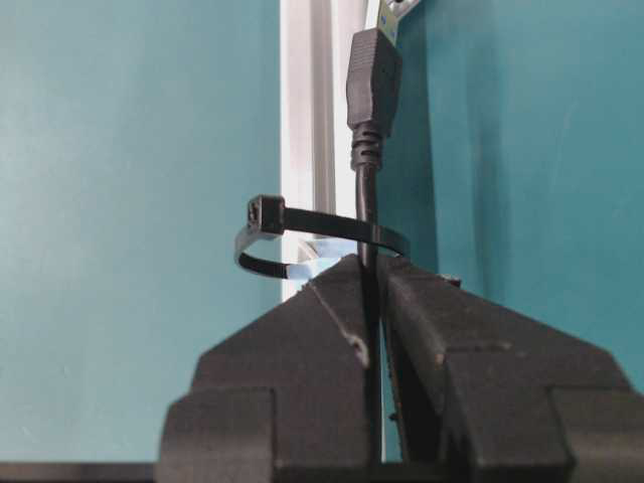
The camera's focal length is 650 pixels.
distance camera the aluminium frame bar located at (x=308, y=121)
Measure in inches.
9 inches

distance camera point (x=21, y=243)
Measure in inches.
9 inches

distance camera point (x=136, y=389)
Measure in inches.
9 inches

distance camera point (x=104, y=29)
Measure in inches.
10 inches

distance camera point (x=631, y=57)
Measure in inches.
9 inches

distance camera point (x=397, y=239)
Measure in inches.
6 inches

